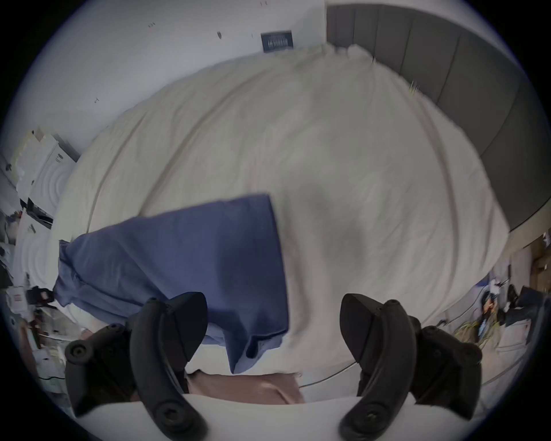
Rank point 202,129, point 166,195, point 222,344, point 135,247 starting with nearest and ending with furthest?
1. point 222,344
2. point 135,247
3. point 166,195
4. point 202,129

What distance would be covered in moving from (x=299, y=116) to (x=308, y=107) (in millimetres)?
35

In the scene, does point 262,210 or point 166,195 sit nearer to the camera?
point 262,210

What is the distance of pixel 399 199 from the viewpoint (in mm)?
169

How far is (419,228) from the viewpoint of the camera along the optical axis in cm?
15.2

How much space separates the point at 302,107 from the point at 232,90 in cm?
19.9

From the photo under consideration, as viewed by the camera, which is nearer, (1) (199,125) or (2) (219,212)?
(2) (219,212)

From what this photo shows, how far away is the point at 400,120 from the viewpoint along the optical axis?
211 millimetres

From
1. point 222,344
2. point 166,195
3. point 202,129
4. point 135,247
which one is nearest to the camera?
point 222,344

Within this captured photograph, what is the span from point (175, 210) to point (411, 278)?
30.7 cm

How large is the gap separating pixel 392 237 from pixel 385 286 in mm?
56

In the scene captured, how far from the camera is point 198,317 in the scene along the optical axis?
85 millimetres

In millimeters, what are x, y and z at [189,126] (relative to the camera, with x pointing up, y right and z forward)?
(195, -178, 269)

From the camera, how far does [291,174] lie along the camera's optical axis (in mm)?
198

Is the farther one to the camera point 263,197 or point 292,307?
point 263,197

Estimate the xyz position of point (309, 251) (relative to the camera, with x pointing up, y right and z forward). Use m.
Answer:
(-0.032, 0.035, 0.164)

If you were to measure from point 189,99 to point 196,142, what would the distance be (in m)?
0.26

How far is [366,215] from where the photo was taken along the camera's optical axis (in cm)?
16.9

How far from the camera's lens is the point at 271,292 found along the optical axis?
0.499 ft

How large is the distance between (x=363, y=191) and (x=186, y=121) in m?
0.37

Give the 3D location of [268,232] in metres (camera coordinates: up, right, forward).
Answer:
(-0.013, -0.008, 0.172)

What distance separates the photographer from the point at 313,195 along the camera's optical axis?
185 millimetres

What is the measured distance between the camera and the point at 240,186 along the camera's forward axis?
0.20m
